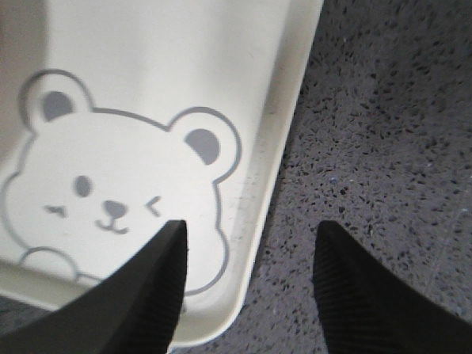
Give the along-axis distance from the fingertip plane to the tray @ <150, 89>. The along-axis distance from the fingertips to the tray @ <150, 89> works out to 7.9 cm.
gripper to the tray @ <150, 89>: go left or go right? The tray @ <150, 89> lies to the gripper's left.
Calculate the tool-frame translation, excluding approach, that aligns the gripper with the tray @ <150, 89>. The alignment correction needed for the tray @ <150, 89> in the gripper frame is 4.6 cm left and 3.3 cm up.
